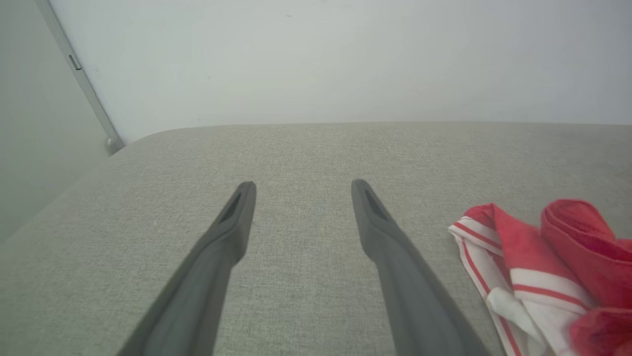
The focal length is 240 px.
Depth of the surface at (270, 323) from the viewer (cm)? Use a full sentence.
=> Seen from the camera, the surface at (270, 323) lies at a depth of 16.1 cm.
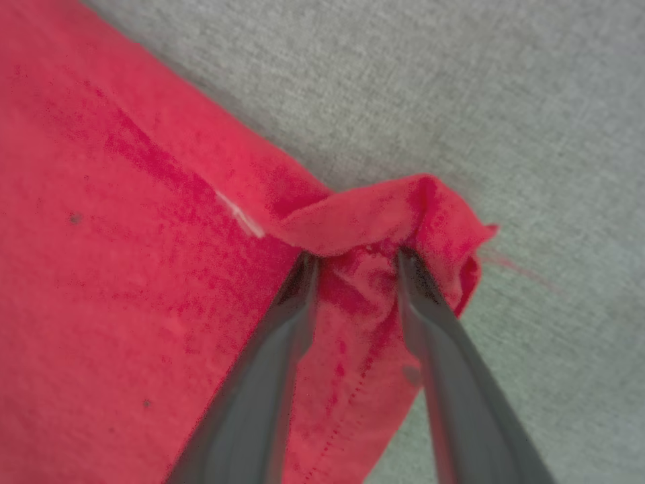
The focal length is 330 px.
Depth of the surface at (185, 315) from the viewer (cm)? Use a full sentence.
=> Seen from the camera, the surface at (185, 315) lies at a depth of 11.1 cm.
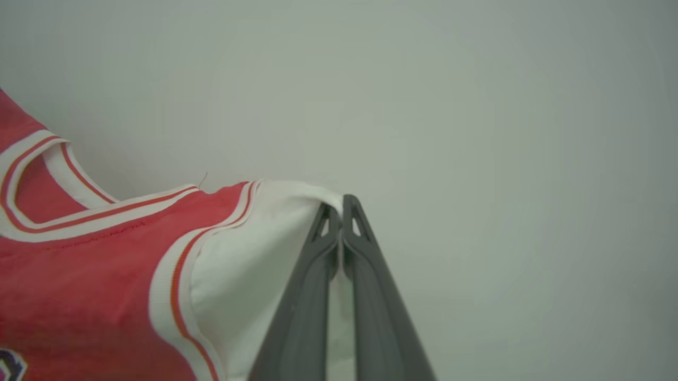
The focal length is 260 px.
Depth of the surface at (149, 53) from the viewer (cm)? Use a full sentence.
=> Seen from the camera, the surface at (149, 53) lies at a depth of 28.6 cm.
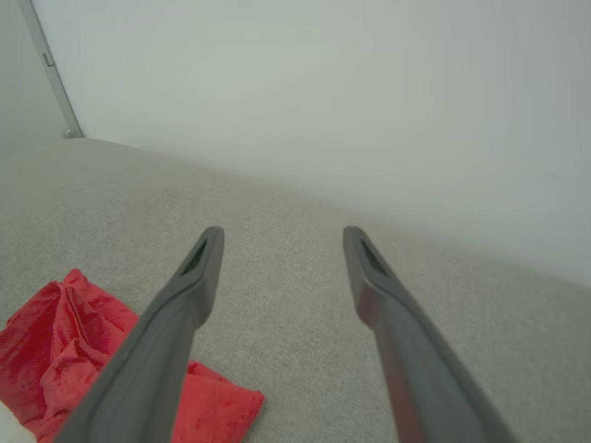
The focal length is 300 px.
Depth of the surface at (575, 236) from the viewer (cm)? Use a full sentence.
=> Seen from the camera, the surface at (575, 236) lies at a depth of 49.8 cm.
